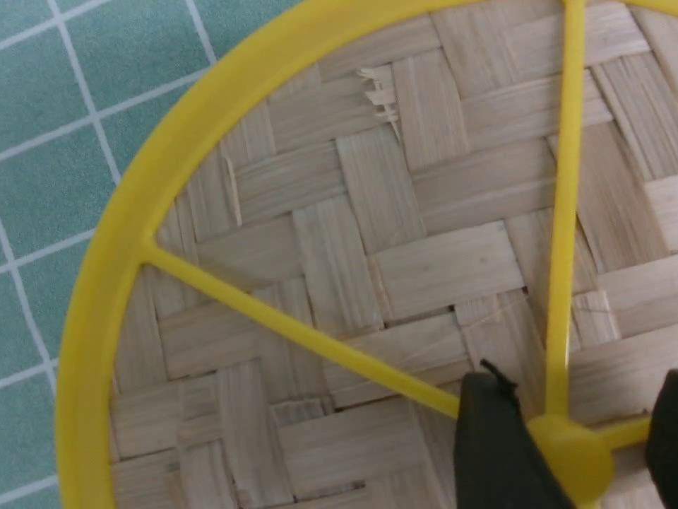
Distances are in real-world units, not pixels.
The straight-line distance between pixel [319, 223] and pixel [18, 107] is 5.7 inches.
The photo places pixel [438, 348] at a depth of 5.8 inches.
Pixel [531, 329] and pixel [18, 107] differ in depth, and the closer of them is pixel [531, 329].
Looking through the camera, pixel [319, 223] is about 6.1 inches away.
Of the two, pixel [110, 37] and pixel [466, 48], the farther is pixel [110, 37].
